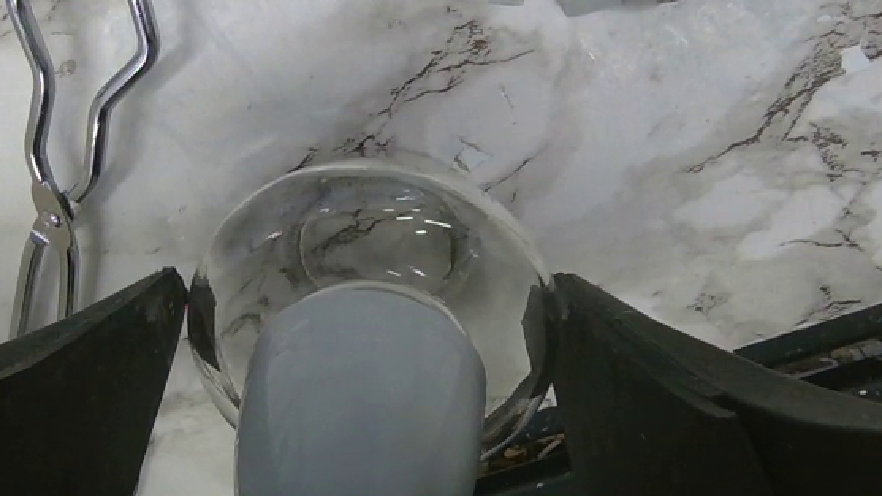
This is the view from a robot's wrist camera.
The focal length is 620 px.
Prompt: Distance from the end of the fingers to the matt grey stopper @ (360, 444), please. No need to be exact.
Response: roughly 6 cm

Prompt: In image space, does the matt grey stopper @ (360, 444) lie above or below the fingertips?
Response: below

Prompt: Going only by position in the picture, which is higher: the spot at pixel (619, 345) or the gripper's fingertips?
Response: the gripper's fingertips

